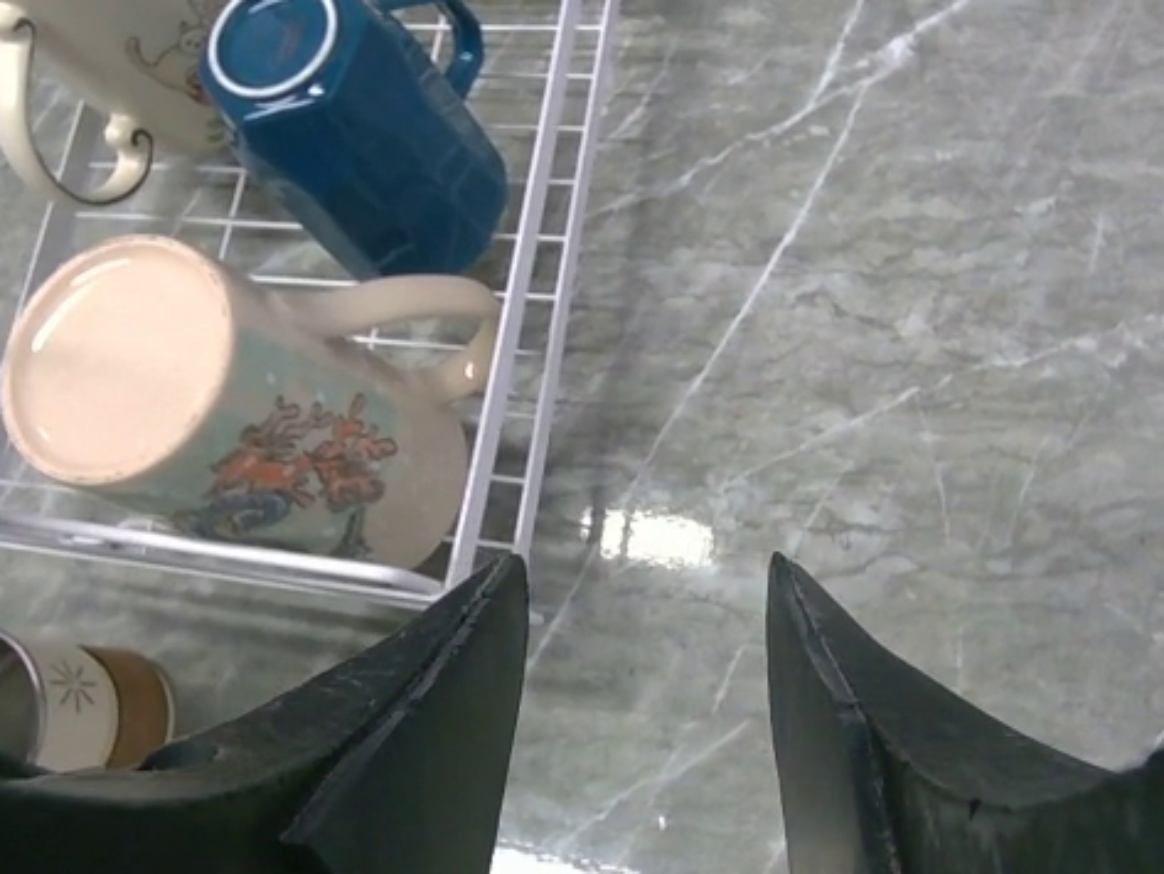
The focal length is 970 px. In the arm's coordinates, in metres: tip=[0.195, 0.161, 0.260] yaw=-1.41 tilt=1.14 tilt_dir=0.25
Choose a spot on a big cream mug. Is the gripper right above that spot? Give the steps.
Big cream mug: at (178, 390)
Where the gripper would land: (794, 669)
Error right in the image ≈ -0.145 m
Error up in the image ≈ 0.064 m
Image right, in the arm's axes = (cos(yaw), sin(yaw)) = (cos(-1.41), sin(-1.41)) = (0.160, -0.987)
Image up, in the arm's axes = (-sin(yaw), cos(yaw)) = (0.987, 0.160)
Move = error right · image right + error up · image up = -0.145 · (0.160, -0.987) + 0.064 · (0.987, 0.160) = (0.040, 0.153) m
Goal = tip + move = (0.195, 0.161) + (0.040, 0.153) = (0.235, 0.314) m
Distance to move = √(0.040² + 0.153²) = 0.158 m
Lined up (within 0.02 m)? 0.158 ≥ 0.02, so no
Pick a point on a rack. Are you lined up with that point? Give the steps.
Rack: at (535, 3)
Where the gripper would land: (794, 669)
Error right in the image ≈ -0.124 m
Error up in the image ≈ 0.337 m
Image right, in the arm's axes = (cos(yaw), sin(yaw)) = (cos(-1.41), sin(-1.41)) = (0.160, -0.987)
Image up, in the arm's axes = (-sin(yaw), cos(yaw)) = (0.987, 0.160)
Move = error right · image right + error up · image up = -0.124 · (0.160, -0.987) + 0.337 · (0.987, 0.160) = (0.313, 0.176) m
Goal = tip + move = (0.195, 0.161) + (0.313, 0.176) = (0.508, 0.337) m
Distance to move = √(0.313² + 0.176²) = 0.359 m
Lined up (within 0.02 m)? 0.359 ≥ 0.02, so no
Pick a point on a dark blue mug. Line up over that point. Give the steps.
Dark blue mug: at (358, 136)
Where the gripper would land: (794, 669)
Error right in the image ≈ -0.132 m
Error up in the image ≈ 0.173 m
Image right, in the arm's axes = (cos(yaw), sin(yaw)) = (cos(-1.41), sin(-1.41)) = (0.160, -0.987)
Image up, in the arm's axes = (-sin(yaw), cos(yaw)) = (0.987, 0.160)
Move = error right · image right + error up · image up = -0.132 · (0.160, -0.987) + 0.173 · (0.987, 0.160) = (0.150, 0.158) m
Goal = tip + move = (0.195, 0.161) + (0.150, 0.158) = (0.345, 0.319) m
Distance to move = √(0.150² + 0.158²) = 0.218 m
Lined up before moving (within 0.02 m)? 0.218 ≥ 0.02, so no
